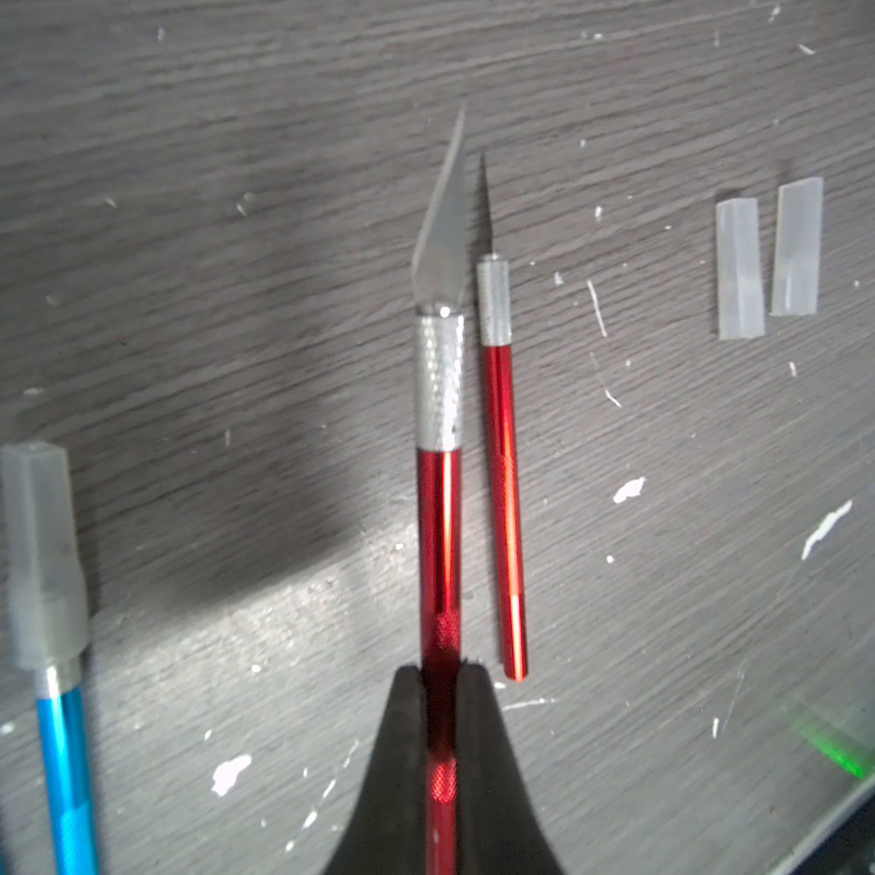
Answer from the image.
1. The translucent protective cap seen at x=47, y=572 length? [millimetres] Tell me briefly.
Roughly 41 millimetres.
